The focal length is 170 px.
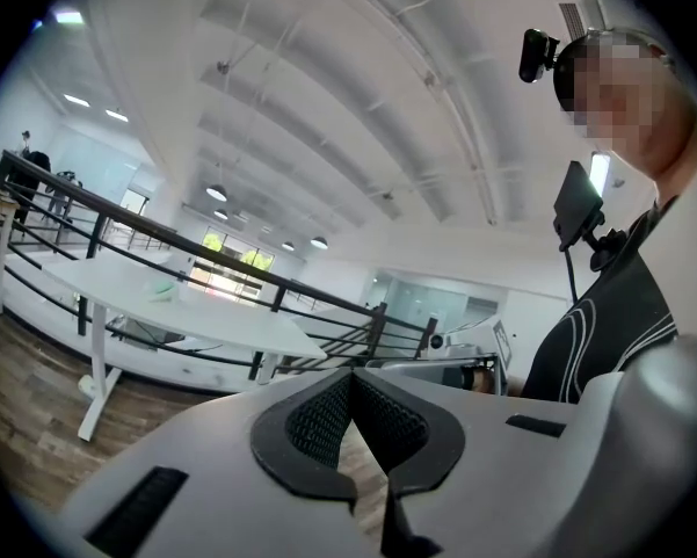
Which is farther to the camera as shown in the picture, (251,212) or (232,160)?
(251,212)

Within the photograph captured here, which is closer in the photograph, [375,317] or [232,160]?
[375,317]

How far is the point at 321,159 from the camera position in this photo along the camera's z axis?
3586 millimetres

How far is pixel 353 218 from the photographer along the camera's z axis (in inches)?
228.08

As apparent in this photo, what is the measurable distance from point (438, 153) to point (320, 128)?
2287 millimetres

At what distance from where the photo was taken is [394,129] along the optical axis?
2351 millimetres

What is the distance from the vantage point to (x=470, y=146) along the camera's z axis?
177.6 cm

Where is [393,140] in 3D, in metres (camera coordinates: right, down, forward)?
(0.776, -2.377, 2.528)

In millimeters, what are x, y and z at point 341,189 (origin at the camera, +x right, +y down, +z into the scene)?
(-191, -2508, 4618)

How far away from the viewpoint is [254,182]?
4813mm

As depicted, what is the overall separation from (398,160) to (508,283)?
3.039 metres

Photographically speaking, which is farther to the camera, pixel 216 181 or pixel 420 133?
pixel 216 181

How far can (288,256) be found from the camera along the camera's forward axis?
7282 mm

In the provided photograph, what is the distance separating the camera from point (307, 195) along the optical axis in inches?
202.22

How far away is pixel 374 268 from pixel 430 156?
354.7cm

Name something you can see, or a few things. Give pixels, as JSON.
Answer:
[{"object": "soap", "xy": [164, 288]}]

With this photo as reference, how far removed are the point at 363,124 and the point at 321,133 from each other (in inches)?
50.06

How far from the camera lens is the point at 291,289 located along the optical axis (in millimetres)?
1442
